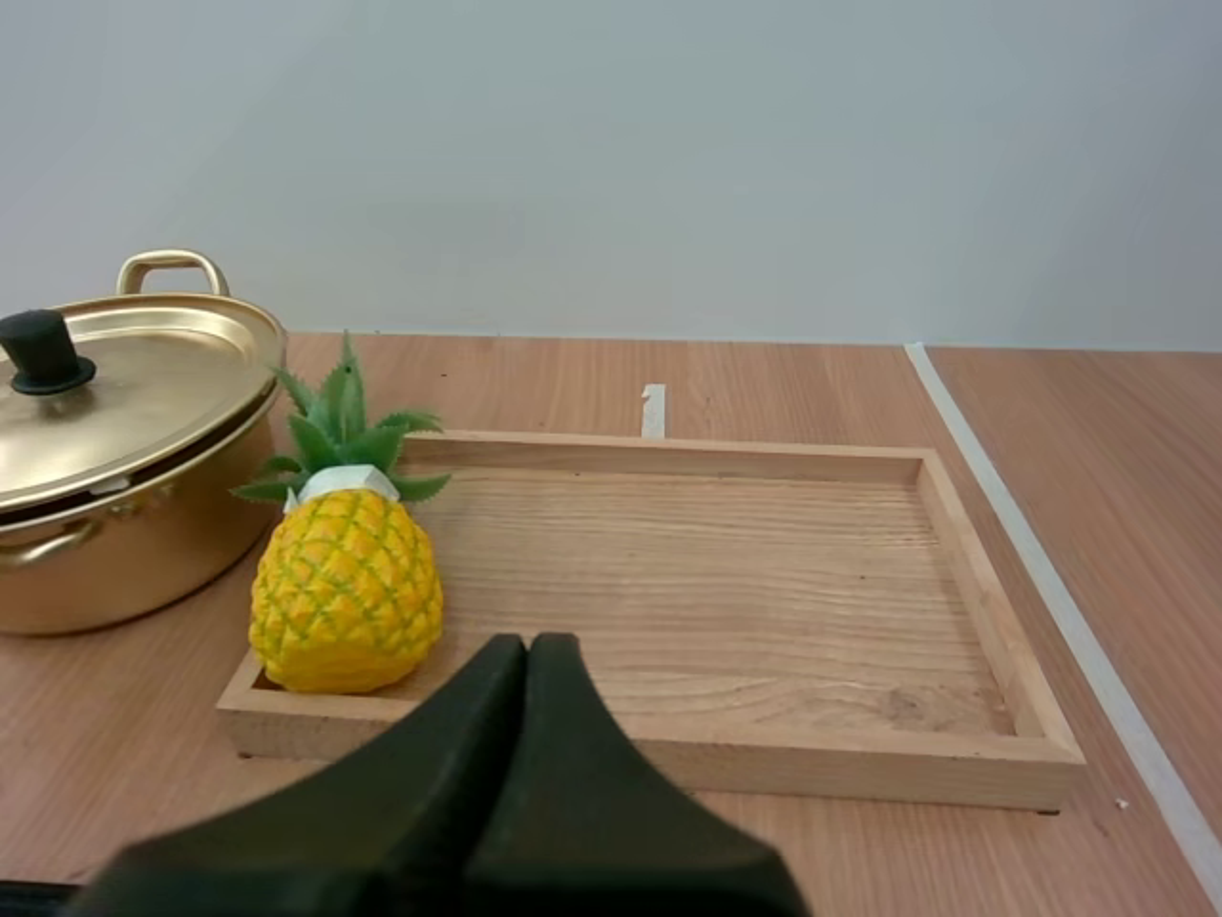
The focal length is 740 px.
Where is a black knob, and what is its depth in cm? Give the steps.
Position in the image: (35, 339)
Edges: (35, 310), (57, 391)
Apparent size = sqrt((57 - 35)**2 + (391 - 310)**2) = 84 px
True size ~ 3.1 cm
Distance from the camera = focal length * true size / apparent size = 740 * 3.1 / 84 = 27.3 cm
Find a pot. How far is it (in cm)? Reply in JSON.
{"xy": [138, 400], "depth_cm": 28.0}
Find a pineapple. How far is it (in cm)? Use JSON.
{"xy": [346, 597], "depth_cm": 21.6}
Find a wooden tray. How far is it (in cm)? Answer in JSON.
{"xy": [791, 616], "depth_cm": 27.7}
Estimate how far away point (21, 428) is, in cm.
26.4
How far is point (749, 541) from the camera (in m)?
0.31
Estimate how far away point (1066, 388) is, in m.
0.43
